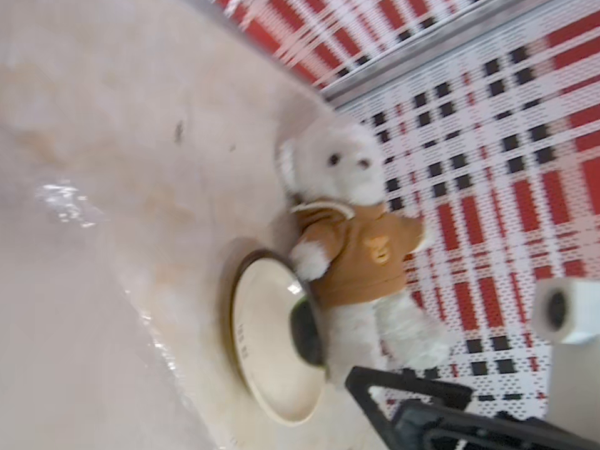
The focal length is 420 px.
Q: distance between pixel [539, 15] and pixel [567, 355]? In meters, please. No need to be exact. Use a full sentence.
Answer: The direct distance between pixel [539, 15] and pixel [567, 355] works out to 0.57 m.
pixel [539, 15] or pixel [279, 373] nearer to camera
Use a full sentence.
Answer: Comparing pixel [539, 15] with pixel [279, 373], the nearer to the camera is pixel [279, 373].
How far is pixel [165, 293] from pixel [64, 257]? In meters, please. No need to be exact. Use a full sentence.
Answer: Pixel [165, 293] and pixel [64, 257] are 0.09 m apart.
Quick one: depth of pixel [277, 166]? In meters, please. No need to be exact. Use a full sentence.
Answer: The distance between the camera and pixel [277, 166] comes out to 0.54 m.
